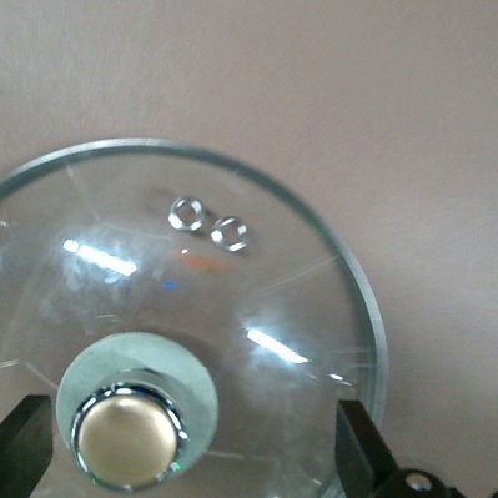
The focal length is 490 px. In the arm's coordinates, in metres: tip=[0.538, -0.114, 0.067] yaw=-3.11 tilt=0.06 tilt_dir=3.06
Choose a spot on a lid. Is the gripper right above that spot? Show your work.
Lid: at (140, 343)
Spot straight below the gripper: (195, 373)
Error right in the image: about -0.024 m
Error up in the image: about 0.015 m
Image right, in the arm's axes = (cos(yaw), sin(yaw)) = (cos(-3.11), sin(-3.11)) = (-1.000, -0.032)
Image up, in the arm's axes = (-sin(yaw), cos(yaw)) = (0.032, -1.000)
Move = error right * image right + error up * image up = -0.024 * (-1.000, -0.032) + 0.015 * (0.032, -1.000) = (0.024, -0.014) m
Goal = tip + move = (0.538, -0.114) + (0.024, -0.014) = (0.562, -0.128) m
Distance to move = sqrt(0.024^2 + (-0.014)^2) = 0.028 m
Lined up (within 0.02 m)? 0.028 >= 0.02, so no
